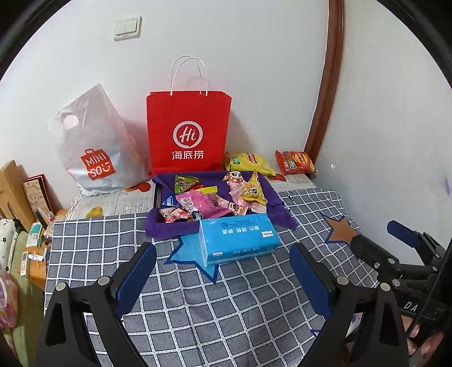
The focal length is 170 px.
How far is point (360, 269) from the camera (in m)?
0.338
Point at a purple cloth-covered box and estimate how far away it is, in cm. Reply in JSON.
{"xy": [157, 229], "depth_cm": 35.5}
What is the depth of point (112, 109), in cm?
34.5
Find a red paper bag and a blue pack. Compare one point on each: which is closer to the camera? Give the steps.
Red paper bag: pixel (187, 122), depth: about 44.0 cm
Blue pack: pixel (226, 238), depth: about 32.7 cm
Compare the depths: 32.7 < 44.0
Closer to the camera: blue pack
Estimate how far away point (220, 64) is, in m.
0.459
